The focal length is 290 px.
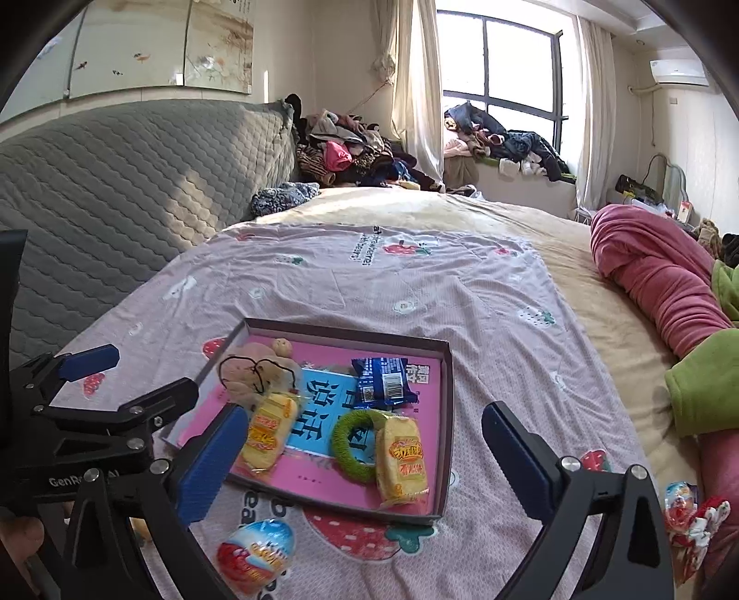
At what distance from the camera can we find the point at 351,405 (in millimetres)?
319

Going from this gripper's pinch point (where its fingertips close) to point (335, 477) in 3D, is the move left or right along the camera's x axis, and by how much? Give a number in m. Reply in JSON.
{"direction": "left", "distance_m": 0.032}

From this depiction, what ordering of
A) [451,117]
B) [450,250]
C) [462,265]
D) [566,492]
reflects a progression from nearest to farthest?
[566,492]
[462,265]
[450,250]
[451,117]

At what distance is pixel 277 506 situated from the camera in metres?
0.220

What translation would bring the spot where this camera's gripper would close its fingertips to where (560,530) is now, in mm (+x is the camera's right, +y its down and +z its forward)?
(43, 11, -89)

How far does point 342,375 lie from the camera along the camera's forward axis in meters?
0.357

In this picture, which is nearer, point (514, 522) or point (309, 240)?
point (514, 522)

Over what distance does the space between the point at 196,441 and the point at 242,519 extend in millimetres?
205

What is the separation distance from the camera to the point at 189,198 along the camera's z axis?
2.520 feet

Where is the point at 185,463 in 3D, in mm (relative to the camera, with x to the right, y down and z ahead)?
(-54, 42, 64)

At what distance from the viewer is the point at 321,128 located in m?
1.555

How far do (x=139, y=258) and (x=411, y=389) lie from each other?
2.628 ft

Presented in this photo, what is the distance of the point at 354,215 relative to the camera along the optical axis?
3.199ft

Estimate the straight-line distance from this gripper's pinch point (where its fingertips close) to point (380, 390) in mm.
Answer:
181

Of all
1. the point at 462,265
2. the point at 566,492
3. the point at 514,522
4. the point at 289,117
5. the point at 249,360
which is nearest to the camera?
the point at 566,492

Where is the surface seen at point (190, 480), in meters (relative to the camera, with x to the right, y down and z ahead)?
(-0.051, 0.045, 0.060)

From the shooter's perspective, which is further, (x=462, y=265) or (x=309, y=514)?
(x=462, y=265)

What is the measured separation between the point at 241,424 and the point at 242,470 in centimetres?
18.3

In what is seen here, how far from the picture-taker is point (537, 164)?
1976mm

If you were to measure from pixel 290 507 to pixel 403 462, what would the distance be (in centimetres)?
11.8

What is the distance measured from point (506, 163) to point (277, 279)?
250.9cm

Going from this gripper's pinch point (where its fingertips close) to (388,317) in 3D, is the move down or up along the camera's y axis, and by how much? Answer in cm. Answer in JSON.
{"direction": "up", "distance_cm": 4.5}

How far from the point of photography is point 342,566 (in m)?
0.171

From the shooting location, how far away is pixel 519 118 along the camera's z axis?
2205 mm

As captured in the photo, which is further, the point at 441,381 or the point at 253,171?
the point at 253,171

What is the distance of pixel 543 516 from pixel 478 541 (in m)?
0.192

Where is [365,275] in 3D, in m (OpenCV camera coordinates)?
(-0.004, -0.092, 0.548)
